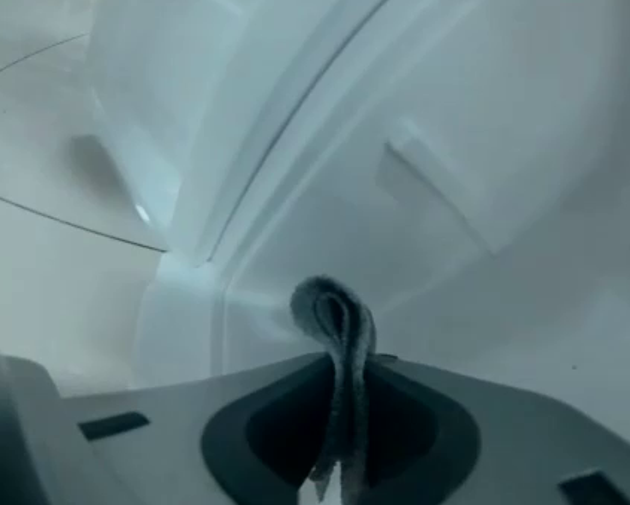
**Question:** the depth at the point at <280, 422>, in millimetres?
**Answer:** 66 mm

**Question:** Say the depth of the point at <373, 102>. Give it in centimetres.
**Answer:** 8.9 cm

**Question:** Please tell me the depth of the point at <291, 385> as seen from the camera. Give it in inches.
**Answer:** 2.8 in

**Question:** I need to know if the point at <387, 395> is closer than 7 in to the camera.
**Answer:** yes

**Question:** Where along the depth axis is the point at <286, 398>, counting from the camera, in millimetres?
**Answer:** 67 mm

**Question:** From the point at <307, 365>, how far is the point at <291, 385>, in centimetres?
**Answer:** 1.6 cm

